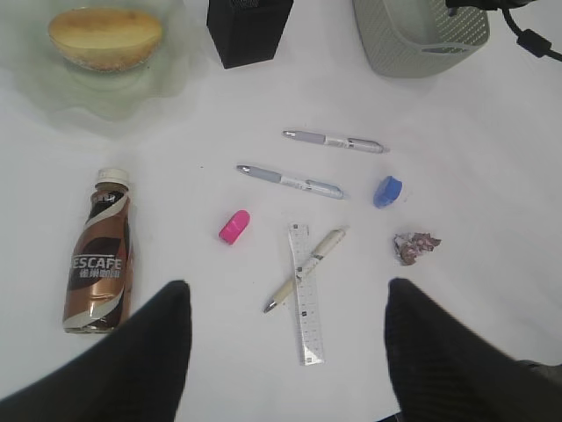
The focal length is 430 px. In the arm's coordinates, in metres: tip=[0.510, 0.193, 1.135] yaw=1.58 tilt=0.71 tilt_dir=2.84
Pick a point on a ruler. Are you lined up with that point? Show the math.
Ruler: pixel (303, 291)
Where the gripper would land if lowered vertically: (194, 326)
Gap right in the picture ≈ 0.120 m
Gap up in the picture ≈ 0.039 m
Picture right, in the arm's axes = (cos(yaw), sin(yaw)) = (cos(1.58), sin(1.58)) = (-0.009, 1.000)
Picture up, in the arm's axes = (-sin(yaw), cos(yaw)) = (-1.000, -0.009)
Move = gap right × picture right + gap up × picture up = 0.120 × (-0.009, 1.000) + 0.039 × (-1.000, -0.009) = (-0.040, 0.120) m
Target = tip + move = (0.510, 0.193) + (-0.040, 0.120) = (0.470, 0.313) m
Length of the move = √((-0.040)² + 0.120²) = 0.126 m
Lined up (within 0.02 m)? 0.126 ≥ 0.02, so no
